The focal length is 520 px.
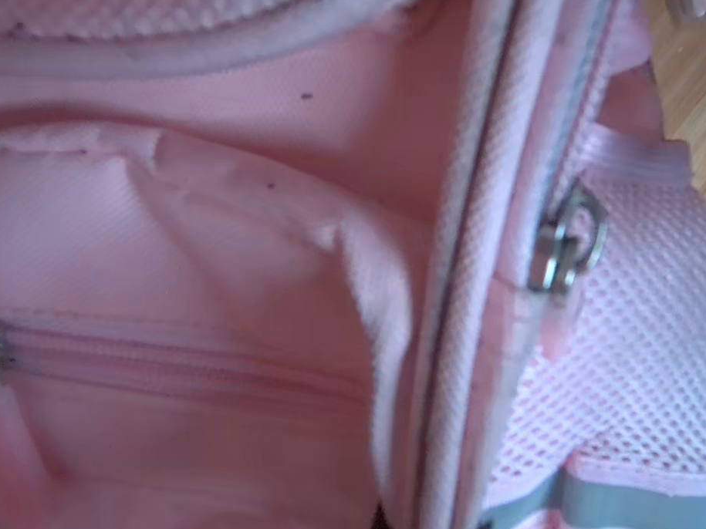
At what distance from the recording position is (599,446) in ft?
0.35

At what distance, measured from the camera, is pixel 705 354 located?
3.89 inches

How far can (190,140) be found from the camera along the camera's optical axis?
84 millimetres

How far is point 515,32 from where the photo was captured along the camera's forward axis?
51mm

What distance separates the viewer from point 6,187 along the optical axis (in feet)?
0.30

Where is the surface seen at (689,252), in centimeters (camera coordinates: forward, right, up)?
(9.5, 6.7, 0.2)

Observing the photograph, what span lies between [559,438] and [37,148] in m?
0.10

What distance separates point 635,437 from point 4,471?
124 millimetres

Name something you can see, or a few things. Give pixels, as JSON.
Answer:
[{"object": "metal zip slider", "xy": [565, 248]}]

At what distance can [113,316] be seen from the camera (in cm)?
9.9

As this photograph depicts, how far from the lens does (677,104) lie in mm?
257

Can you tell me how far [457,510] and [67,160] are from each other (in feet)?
0.25

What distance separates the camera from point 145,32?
0.06 meters

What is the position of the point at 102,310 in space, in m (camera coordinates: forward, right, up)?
(0.099, -0.043, -0.007)
